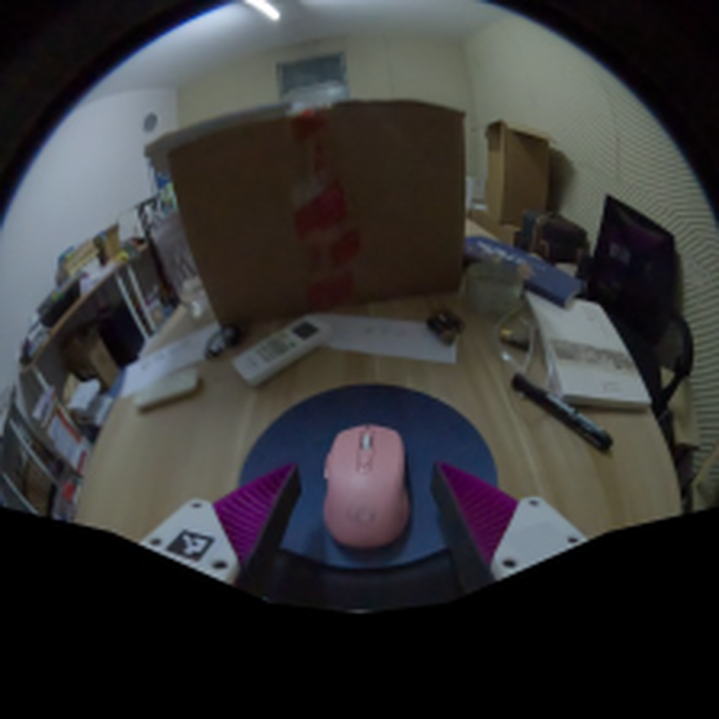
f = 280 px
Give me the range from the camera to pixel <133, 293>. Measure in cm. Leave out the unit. 171.8
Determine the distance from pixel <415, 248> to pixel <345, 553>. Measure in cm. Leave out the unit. 38.8
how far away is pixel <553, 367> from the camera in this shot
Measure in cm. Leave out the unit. 27.6
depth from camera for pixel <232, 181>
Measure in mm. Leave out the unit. 278
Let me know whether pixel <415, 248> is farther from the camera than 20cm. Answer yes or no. yes
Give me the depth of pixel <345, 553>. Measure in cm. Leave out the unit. 17.3
